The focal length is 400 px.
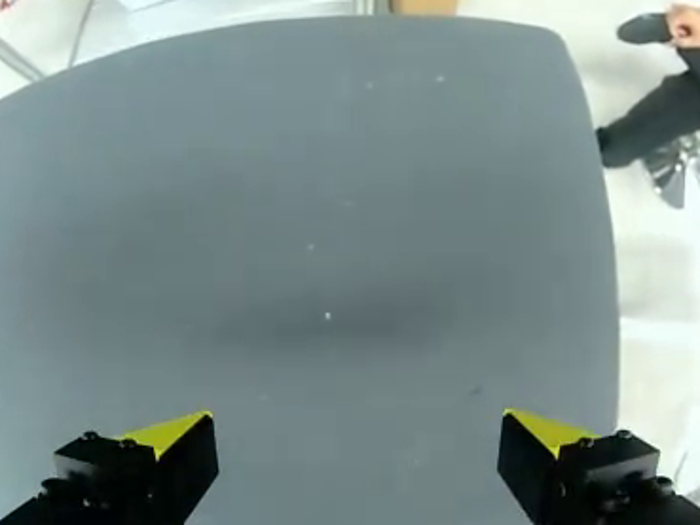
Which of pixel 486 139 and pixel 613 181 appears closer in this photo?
pixel 486 139

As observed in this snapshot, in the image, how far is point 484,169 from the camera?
0.260m

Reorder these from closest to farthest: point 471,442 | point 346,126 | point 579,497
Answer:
point 579,497
point 471,442
point 346,126

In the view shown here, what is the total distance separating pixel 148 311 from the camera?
0.850 feet

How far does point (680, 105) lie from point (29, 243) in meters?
1.126

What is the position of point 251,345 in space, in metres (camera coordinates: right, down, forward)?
(-0.065, 0.055, 0.254)

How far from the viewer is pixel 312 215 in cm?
26.1

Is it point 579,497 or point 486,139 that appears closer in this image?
point 579,497

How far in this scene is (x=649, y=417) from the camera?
0.923 metres

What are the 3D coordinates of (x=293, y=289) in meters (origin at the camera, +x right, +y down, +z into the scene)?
(-0.037, 0.017, 0.257)

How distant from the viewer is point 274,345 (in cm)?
25.3

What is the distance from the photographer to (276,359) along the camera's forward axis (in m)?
0.253

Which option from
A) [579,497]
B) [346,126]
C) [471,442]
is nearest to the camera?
[579,497]

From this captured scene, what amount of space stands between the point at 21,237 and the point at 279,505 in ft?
1.025

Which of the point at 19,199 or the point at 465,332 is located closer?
the point at 465,332

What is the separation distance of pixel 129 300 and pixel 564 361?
31.2 centimetres

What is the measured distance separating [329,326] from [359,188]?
0.092 meters

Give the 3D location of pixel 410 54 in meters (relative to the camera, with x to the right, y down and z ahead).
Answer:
(0.045, -0.158, 0.272)

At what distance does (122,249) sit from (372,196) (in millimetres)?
187

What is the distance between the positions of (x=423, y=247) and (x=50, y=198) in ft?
1.017

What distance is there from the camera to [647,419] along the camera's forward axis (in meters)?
0.924

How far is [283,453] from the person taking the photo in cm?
24.6

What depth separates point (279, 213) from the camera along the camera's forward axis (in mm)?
262
